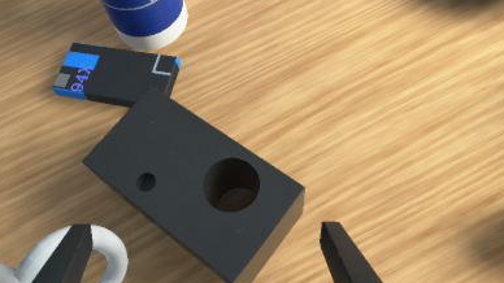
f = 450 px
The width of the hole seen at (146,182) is 0.01 m.
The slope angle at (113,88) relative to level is 0°.
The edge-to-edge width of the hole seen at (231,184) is 0.03 m.
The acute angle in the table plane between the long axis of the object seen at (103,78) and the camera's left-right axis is 13°.
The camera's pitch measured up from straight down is 26°.
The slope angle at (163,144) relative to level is 0°.
